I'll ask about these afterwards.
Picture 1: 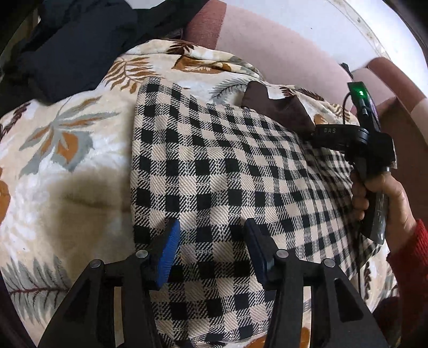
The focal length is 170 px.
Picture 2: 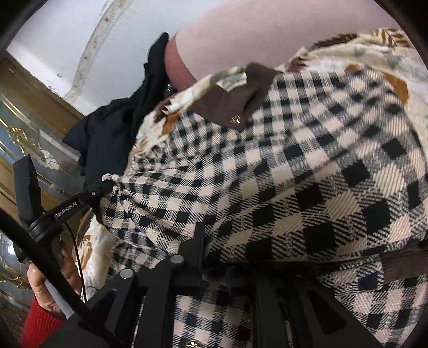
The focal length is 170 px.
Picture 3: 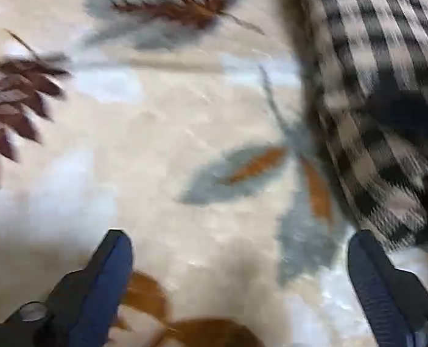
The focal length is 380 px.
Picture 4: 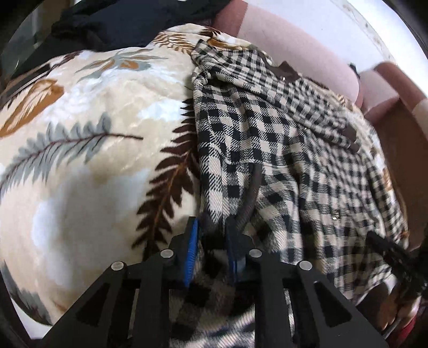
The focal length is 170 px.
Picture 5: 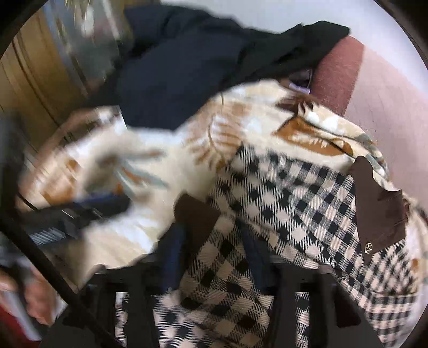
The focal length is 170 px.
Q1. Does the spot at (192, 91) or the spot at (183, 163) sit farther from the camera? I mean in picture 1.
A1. spot at (192, 91)

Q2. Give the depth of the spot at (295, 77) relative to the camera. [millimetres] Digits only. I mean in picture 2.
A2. 161

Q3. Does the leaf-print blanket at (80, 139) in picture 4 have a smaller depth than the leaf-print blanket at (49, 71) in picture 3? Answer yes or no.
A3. yes

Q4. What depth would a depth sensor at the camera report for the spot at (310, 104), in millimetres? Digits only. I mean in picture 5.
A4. 229

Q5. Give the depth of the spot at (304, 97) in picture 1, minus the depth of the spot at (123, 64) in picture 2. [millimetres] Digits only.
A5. -160

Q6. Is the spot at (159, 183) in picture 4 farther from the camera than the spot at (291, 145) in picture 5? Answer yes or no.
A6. no

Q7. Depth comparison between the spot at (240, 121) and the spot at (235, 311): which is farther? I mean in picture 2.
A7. spot at (240, 121)

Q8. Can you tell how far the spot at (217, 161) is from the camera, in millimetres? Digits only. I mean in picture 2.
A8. 192

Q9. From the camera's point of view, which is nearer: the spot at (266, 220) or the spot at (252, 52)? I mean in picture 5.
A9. spot at (266, 220)

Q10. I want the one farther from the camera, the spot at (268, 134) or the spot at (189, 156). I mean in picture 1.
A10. spot at (268, 134)

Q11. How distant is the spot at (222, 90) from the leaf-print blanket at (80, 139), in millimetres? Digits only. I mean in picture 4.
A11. 202

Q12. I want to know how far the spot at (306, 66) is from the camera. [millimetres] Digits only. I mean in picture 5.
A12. 233

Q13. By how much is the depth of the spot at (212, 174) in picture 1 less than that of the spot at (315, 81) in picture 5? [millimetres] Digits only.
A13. 117

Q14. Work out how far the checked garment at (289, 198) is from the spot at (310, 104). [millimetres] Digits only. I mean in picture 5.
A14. 188

